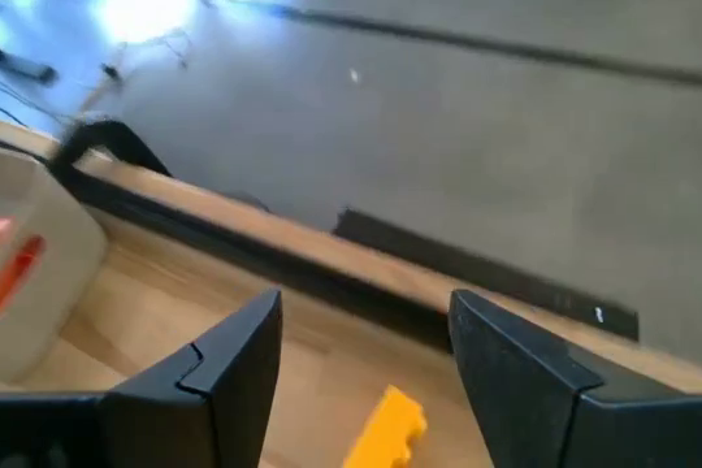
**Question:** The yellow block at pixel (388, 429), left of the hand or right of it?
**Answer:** Right

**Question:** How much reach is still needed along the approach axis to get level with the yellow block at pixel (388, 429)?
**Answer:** 6.3 centimeters

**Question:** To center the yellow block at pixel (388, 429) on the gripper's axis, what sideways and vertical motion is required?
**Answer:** Right: 1.8 centimeters / down: 10.6 centimeters

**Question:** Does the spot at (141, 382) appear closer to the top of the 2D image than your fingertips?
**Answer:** No

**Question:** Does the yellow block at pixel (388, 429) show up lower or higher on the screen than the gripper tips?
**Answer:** Lower

